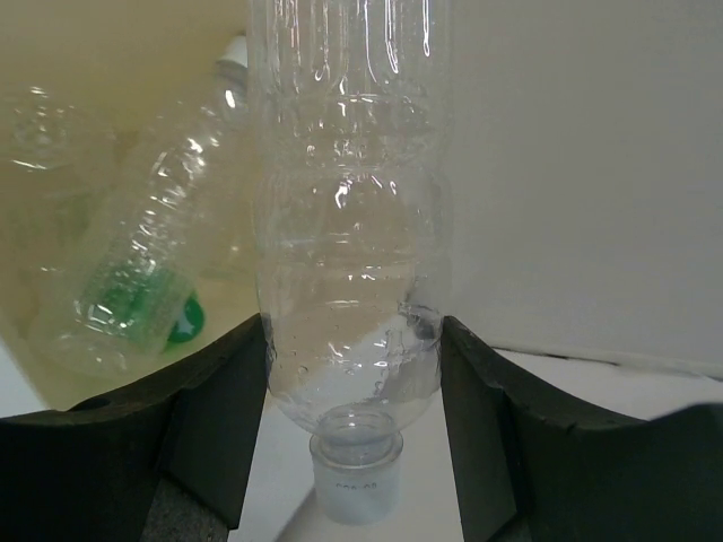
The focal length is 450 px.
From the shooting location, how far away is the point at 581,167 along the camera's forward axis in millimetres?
371

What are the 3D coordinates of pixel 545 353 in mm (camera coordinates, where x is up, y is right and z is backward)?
(-108, 217, -552)

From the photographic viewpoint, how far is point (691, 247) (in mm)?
354

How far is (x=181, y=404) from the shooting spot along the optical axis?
3.04 inches

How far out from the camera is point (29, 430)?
44 millimetres

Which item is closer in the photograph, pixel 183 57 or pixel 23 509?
pixel 23 509

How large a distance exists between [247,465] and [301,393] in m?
0.030

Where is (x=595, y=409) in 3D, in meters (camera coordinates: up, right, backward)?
(-0.024, 0.038, -0.074)

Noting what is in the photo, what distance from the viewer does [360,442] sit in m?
0.144

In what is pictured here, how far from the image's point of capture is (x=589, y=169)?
36.8 centimetres

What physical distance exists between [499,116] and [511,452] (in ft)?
1.213

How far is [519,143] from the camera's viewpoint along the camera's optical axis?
1.294 feet

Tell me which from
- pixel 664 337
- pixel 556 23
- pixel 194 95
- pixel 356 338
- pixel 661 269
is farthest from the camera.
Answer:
pixel 664 337

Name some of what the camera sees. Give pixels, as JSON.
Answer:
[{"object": "clear bottle", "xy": [351, 226]}]

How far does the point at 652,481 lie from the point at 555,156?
1.257 ft

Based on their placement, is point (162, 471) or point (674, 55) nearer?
point (162, 471)

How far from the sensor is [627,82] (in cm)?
30.9

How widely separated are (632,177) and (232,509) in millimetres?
367
